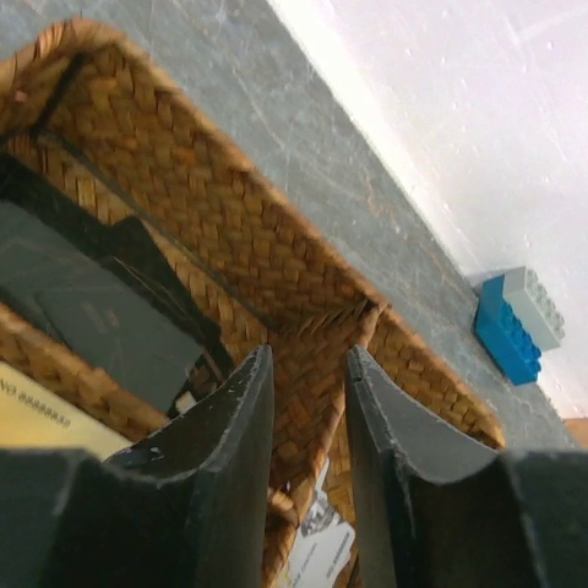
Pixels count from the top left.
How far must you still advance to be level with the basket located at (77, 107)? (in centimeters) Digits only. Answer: 10.0
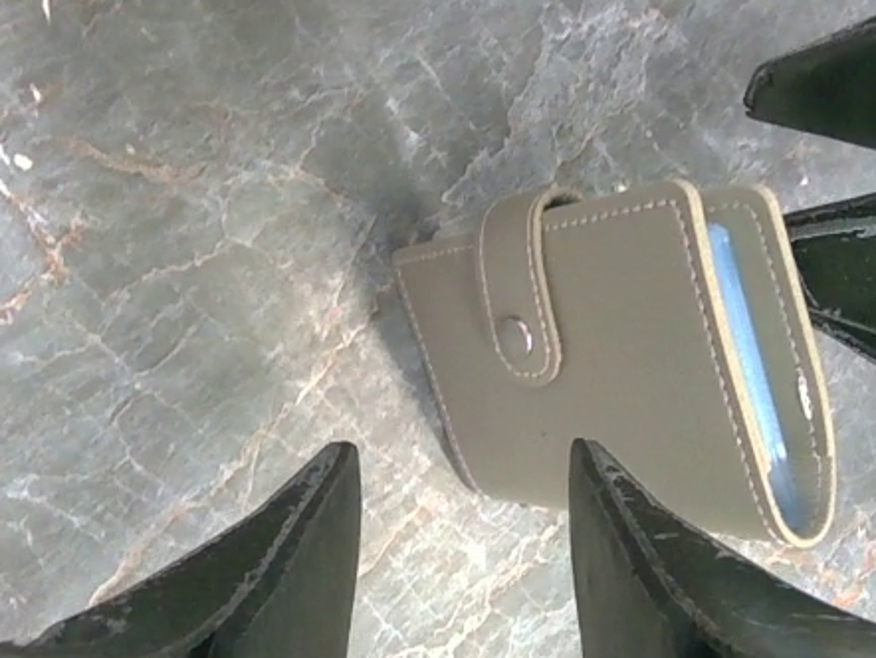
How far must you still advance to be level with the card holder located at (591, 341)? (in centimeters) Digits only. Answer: 3.5
